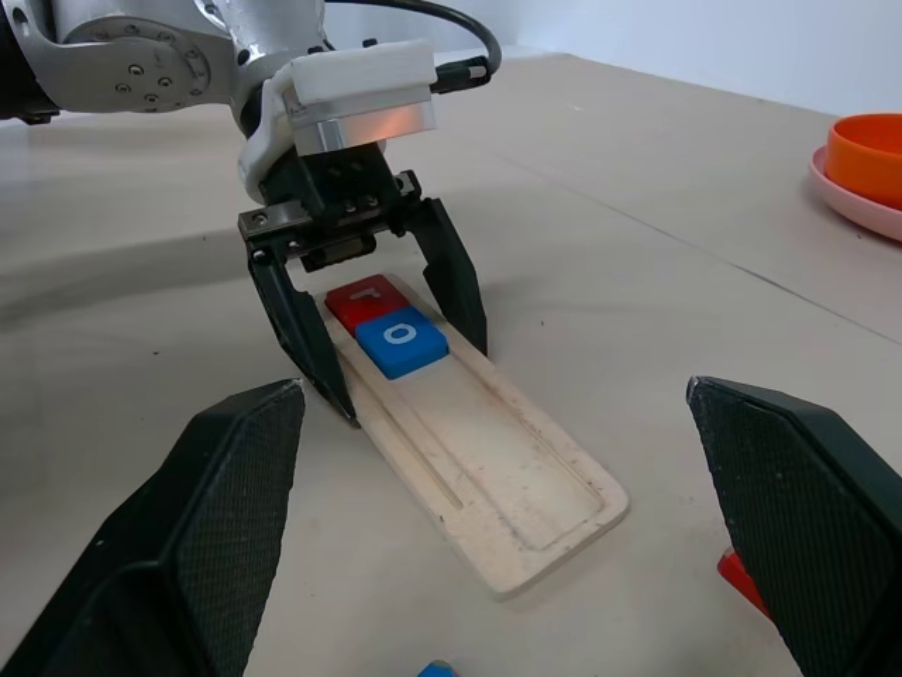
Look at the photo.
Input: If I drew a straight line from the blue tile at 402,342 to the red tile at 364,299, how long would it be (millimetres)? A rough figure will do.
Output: Between the blue tile at 402,342 and the red tile at 364,299, the distance is 40 millimetres.
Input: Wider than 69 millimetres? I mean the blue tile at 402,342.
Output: No.
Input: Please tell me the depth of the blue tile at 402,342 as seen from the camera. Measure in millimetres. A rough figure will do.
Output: The camera sees the blue tile at 402,342 at a depth of 250 millimetres.
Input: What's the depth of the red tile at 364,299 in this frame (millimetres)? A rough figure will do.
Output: From the lens, the red tile at 364,299 is about 277 millimetres away.
